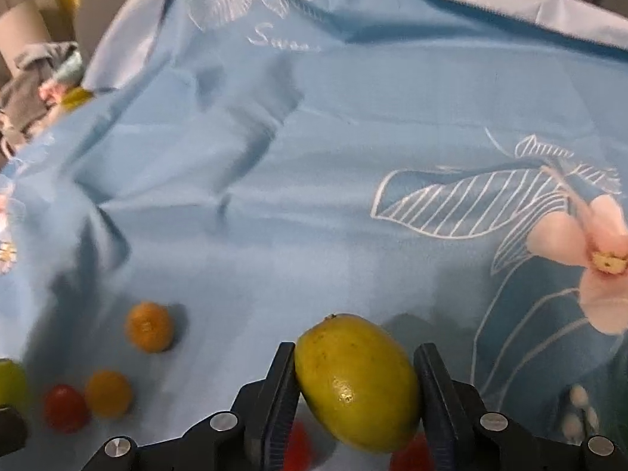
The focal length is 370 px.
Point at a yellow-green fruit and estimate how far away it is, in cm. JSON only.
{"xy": [355, 375], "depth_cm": 9.6}
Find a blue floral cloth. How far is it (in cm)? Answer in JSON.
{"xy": [315, 141], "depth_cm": 24.3}
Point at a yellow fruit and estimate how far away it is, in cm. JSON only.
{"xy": [149, 327], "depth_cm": 16.4}
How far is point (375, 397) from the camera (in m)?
0.09
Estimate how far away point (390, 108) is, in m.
0.27
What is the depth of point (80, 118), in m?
0.35
